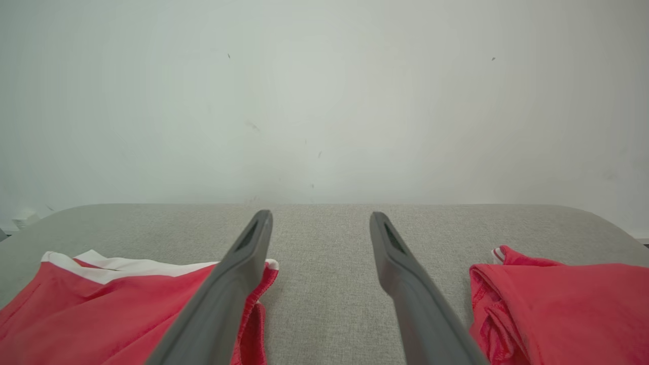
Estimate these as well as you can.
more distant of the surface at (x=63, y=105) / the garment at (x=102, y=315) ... the surface at (x=63, y=105)
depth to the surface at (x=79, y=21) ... 551 mm
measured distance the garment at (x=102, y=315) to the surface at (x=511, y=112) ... 737 mm
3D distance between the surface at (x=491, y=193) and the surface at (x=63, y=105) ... 1178 mm
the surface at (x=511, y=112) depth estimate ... 528 mm
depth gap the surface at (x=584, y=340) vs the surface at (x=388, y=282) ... 75 mm
